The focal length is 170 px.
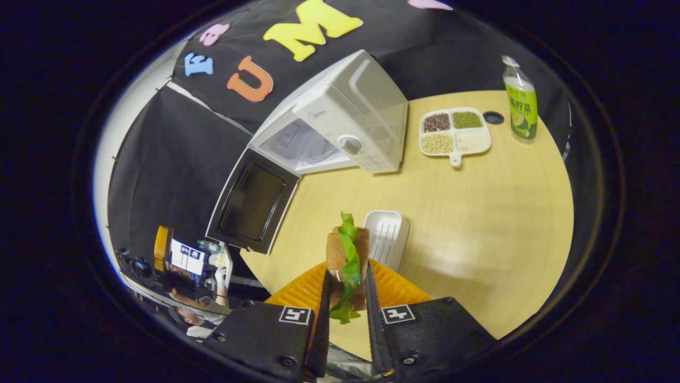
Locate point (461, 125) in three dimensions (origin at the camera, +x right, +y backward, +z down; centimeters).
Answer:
(25.8, -26.9, -17.0)

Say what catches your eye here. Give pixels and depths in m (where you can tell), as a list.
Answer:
- sandwich (348,260): 0.113 m
- white tray (387,238): 0.275 m
- green bottle (522,101)
- table (478,223): 0.190 m
- small dark cap (493,117)

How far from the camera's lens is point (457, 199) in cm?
23.3

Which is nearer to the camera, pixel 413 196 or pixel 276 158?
pixel 413 196

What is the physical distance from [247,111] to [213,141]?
467mm

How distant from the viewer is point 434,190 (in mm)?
272

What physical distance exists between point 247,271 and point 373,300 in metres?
1.605

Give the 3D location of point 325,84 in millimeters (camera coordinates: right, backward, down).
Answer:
(-24, -201, -184)

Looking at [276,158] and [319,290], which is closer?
[319,290]

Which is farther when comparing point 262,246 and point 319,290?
point 262,246

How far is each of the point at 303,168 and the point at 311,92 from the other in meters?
0.365

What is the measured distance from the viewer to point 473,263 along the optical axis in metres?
0.168

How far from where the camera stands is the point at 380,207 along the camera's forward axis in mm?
338

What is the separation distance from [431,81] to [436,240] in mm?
560

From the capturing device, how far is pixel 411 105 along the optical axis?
1.399ft

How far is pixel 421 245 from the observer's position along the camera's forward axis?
0.241 metres

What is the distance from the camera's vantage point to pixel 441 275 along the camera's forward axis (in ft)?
0.633

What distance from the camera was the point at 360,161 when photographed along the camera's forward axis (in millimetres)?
338
